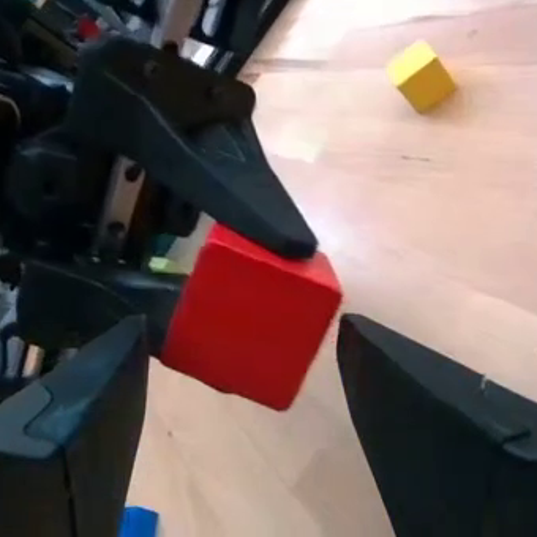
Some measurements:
Query: Across the image, toward the red block seen at (259, 302), which way does the yellow block seen at (420, 78) need to go? Left or right?
Result: Left.
Query: Taking the red block seen at (259, 302) as the reference, is the yellow block seen at (420, 78) farther or closer from the camera's point of view?
Result: Farther.
Query: Which vertical direction in image space increases the gripper's clearance from the yellow block seen at (420, 78)?
Result: Down.
Query: Gripper should back off from the red block seen at (259, 302). Down or up in the image?
Result: Down.
